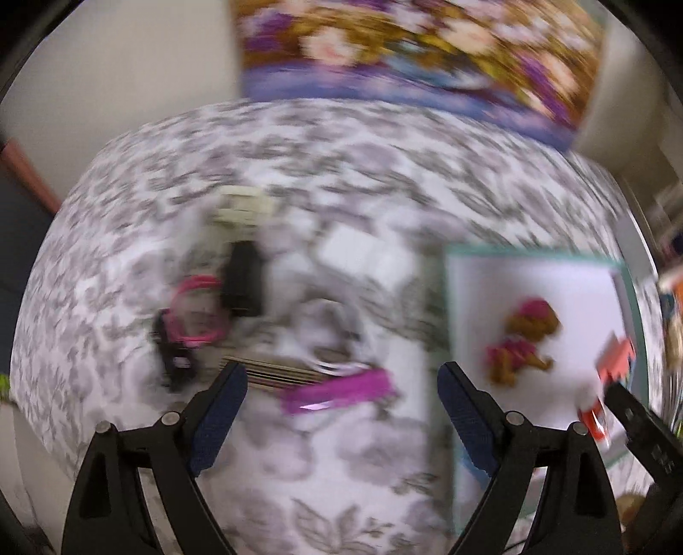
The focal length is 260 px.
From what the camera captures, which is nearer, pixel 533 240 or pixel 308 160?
pixel 533 240

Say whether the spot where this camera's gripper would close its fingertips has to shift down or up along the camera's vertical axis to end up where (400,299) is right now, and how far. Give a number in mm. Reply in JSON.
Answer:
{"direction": "up", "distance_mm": 30}

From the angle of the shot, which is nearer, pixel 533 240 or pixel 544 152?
pixel 533 240

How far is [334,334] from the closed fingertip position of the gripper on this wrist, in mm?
71

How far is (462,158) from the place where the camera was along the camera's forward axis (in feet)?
0.884

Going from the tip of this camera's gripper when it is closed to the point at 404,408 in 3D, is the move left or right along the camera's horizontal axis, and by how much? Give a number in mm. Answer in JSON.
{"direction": "right", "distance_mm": 48}

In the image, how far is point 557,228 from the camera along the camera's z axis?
231 millimetres

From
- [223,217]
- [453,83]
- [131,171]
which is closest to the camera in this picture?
[223,217]

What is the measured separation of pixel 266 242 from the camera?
0.236 metres

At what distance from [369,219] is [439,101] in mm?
267

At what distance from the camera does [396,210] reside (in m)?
0.241

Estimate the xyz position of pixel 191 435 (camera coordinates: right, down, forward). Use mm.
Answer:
(-46, 44, 63)

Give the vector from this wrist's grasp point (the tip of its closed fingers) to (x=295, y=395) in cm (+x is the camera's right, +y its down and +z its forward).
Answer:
(-2.9, 3.1, 2.8)

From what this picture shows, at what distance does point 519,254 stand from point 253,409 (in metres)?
0.260

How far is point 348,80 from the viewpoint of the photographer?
0.304m

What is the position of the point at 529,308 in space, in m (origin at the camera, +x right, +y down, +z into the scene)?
(0.148, 0.012, 0.167)

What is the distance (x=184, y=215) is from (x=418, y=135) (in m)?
0.303

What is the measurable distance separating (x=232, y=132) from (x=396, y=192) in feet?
0.874

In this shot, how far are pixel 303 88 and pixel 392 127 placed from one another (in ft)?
0.558

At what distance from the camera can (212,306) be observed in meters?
0.215

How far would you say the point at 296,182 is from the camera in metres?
0.260

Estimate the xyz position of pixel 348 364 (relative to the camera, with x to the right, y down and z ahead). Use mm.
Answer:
(6, 52, 186)

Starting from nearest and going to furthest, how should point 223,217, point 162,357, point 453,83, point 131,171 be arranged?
point 162,357 < point 223,217 < point 453,83 < point 131,171

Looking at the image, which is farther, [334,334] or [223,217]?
[223,217]

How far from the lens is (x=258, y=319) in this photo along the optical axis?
0.208m

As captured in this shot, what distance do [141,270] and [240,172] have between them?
0.164 metres

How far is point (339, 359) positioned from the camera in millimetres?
194
